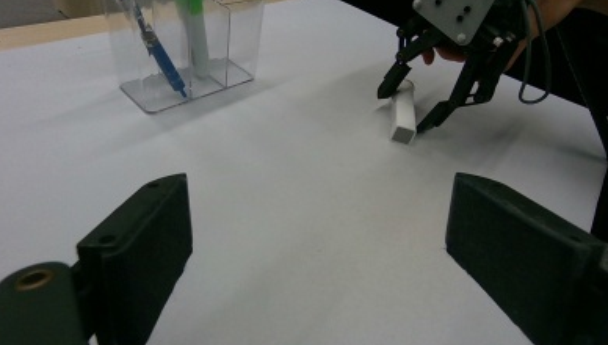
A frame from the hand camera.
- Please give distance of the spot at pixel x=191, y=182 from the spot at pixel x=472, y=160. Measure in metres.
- The distance is about 0.264 metres.
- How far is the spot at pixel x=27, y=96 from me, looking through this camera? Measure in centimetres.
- It's 27.8 centimetres away.
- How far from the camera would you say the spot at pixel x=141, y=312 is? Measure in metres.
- Maybe 0.068 metres.
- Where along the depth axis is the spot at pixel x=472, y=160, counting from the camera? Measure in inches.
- Around 13.3 inches.
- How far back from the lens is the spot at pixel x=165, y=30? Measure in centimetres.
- Close to 25.5 centimetres.
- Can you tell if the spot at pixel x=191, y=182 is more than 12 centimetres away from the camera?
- Yes.
